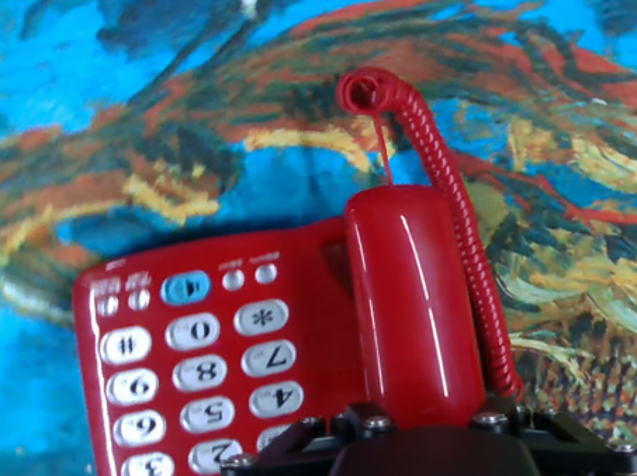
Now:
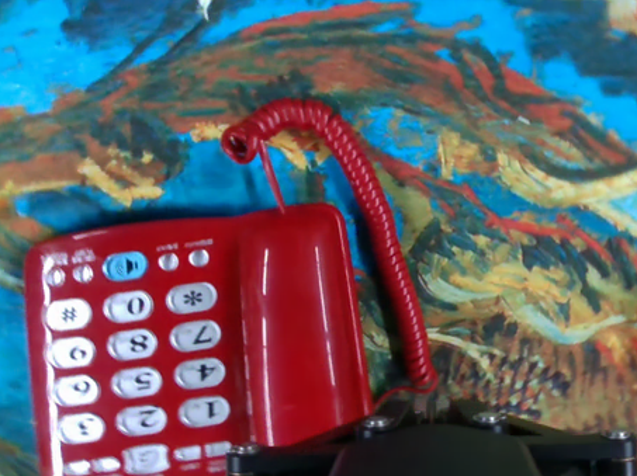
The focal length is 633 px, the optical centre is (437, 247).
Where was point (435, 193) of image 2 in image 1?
[508, 186]
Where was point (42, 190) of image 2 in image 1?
[85, 213]
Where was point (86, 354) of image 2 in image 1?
[148, 387]
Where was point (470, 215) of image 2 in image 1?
[547, 208]
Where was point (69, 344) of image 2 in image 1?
[129, 378]
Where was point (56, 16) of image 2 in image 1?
[91, 25]
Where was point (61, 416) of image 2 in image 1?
[124, 457]
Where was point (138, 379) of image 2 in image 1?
[208, 411]
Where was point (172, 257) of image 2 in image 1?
[237, 275]
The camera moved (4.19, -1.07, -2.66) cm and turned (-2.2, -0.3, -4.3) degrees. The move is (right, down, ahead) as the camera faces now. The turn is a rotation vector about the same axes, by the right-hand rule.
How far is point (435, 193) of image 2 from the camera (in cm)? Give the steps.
In image 1: (508, 186)
Lens distortion: small
With the camera's turn undone = (508, 186) rotated by (2.2, 0.3, 4.3) degrees = (517, 167)
Shift in x = 517 - 435 = 82 px
Pixels from centre = 517 - 437 = 80 px
Depth = (focal length * move right - pixels from centre * move ahead) / shift = (633 * 4.19 - 80 * (-2.66)) / 82 = (2652.27 - (-212.8)) / 82 = 2865.07 / 82 = 34.9 cm
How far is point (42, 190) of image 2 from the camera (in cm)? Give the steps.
In image 1: (85, 213)
Lens distortion: small
With the camera's turn undone = (85, 213) rotated by (2.2, 0.3, 4.3) degrees = (93, 162)
Shift in x = 93 - 42 = 51 px
Pixels from centre = 93 - 437 = -344 px
Depth = (focal length * move right - pixels from centre * move ahead) / shift = (633 * 4.19 - (-344) * (-2.66)) / 51 = (2652.27 - 915.04) / 51 = 1737.23 / 51 = 34.1 cm
